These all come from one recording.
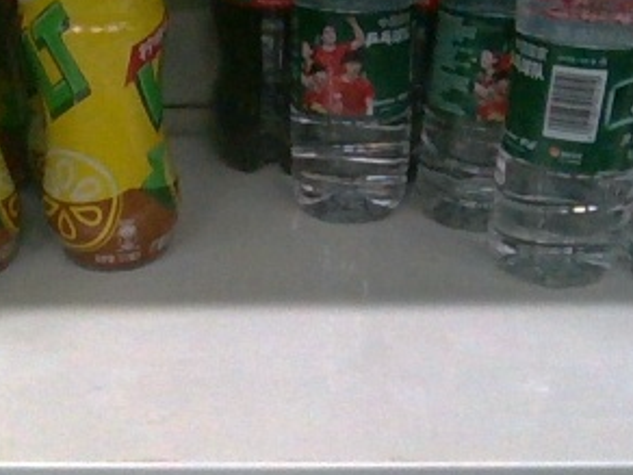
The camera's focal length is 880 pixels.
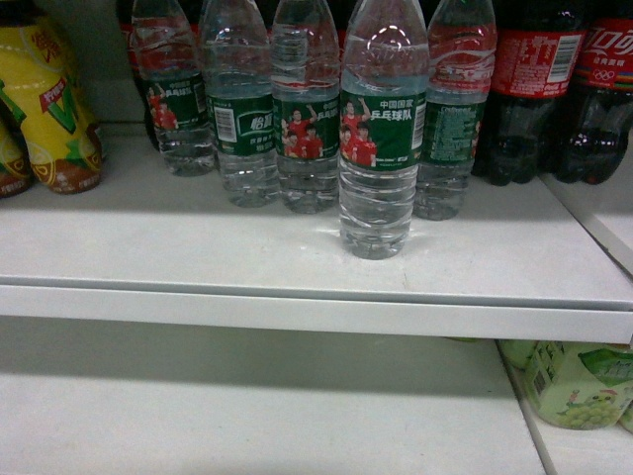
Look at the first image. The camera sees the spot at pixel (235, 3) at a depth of 490 mm.
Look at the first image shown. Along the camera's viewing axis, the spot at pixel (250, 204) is 499 mm out.
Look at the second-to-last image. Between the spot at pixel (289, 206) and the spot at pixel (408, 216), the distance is 67 mm.
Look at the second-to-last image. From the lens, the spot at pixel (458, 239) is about 465 mm away.
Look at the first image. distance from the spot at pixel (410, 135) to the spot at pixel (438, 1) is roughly 70 mm
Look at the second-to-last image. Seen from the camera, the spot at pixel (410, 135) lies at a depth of 475 mm.
